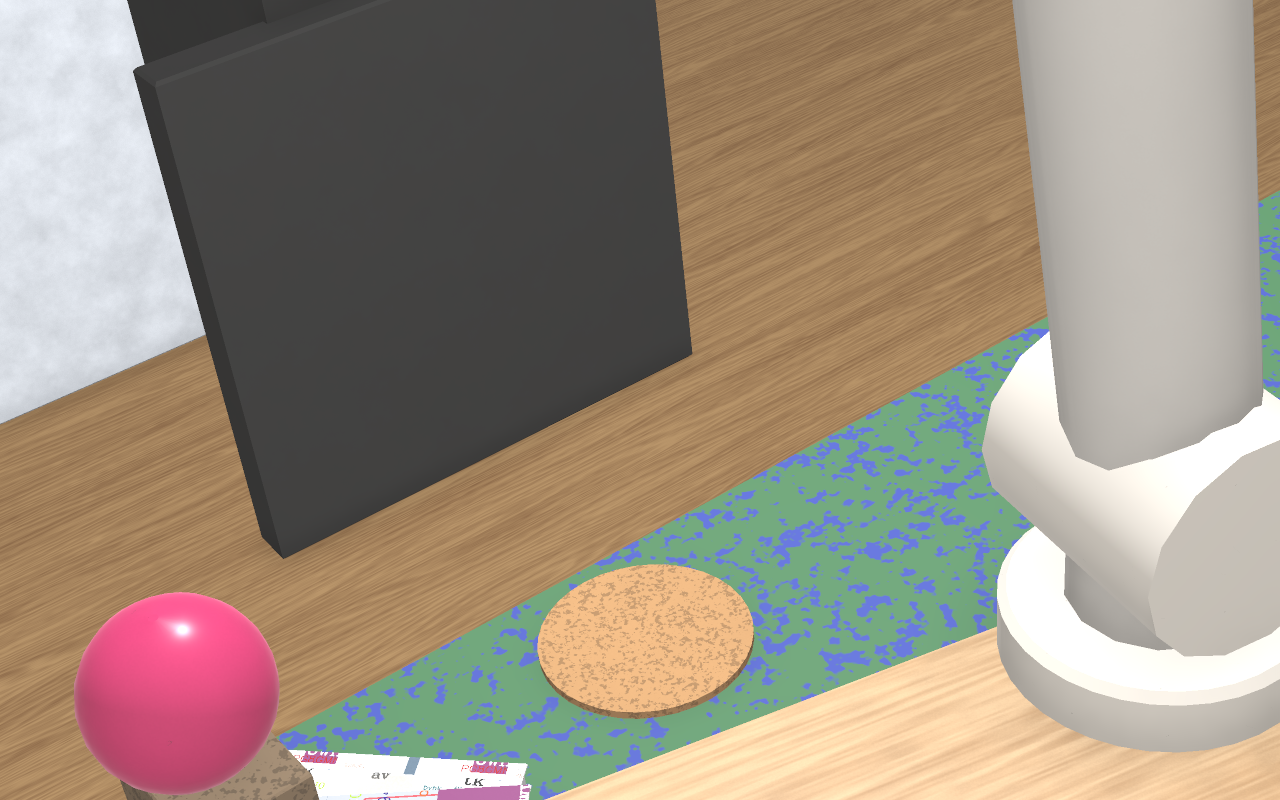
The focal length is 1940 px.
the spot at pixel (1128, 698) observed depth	80 centimetres.
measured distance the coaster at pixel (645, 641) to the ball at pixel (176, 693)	32 centimetres.
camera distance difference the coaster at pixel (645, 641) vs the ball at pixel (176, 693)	28 centimetres.
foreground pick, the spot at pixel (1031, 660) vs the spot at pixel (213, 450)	The spot at pixel (1031, 660).
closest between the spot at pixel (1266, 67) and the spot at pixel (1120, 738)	The spot at pixel (1120, 738).
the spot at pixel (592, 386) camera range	255 centimetres.
